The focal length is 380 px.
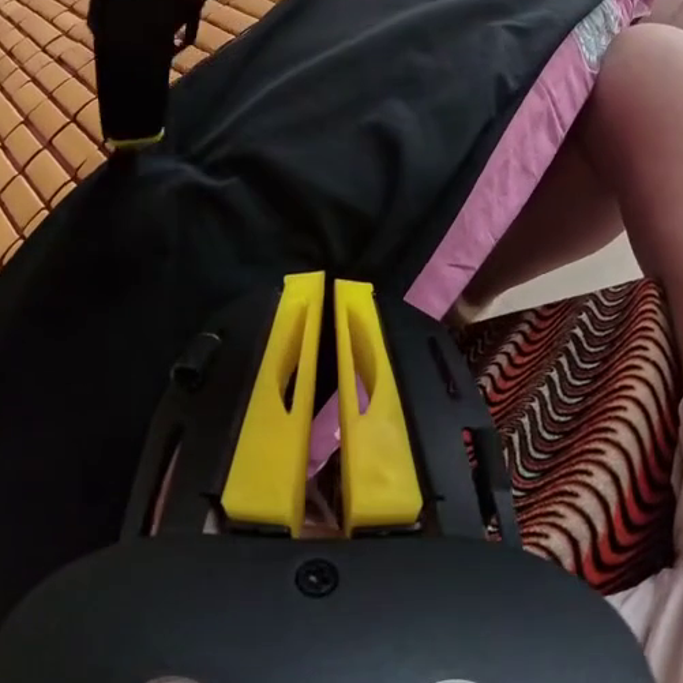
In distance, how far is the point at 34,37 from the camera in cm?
21.8

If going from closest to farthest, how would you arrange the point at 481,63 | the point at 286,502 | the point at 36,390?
1. the point at 286,502
2. the point at 36,390
3. the point at 481,63

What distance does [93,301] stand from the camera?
18.7 cm

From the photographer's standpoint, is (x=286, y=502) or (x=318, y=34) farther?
(x=318, y=34)

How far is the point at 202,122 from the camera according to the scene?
0.660 ft

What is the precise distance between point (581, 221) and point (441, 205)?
33.1 cm

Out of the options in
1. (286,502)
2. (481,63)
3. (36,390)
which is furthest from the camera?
(481,63)

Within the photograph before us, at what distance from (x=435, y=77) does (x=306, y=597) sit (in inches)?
10.96

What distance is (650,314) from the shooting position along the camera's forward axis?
0.226 m

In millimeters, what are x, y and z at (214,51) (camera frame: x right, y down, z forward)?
(-95, -210, 219)

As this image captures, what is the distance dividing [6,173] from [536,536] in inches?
17.13

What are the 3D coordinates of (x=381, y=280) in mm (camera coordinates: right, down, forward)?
(23, -34, 215)

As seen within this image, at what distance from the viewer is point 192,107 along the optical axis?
0.663 ft

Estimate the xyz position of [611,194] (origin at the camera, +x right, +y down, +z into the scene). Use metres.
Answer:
(0.306, -0.151, 0.346)

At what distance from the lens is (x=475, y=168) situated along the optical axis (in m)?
0.217

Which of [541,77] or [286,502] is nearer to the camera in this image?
[286,502]

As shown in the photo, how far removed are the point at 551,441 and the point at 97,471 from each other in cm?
28.6

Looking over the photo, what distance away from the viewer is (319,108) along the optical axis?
0.204m

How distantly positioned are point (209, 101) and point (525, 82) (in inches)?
9.23

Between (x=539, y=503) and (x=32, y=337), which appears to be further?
(x=539, y=503)

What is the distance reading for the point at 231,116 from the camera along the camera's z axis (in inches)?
7.90

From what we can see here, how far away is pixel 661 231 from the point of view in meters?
0.233

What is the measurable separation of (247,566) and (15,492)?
0.735 ft
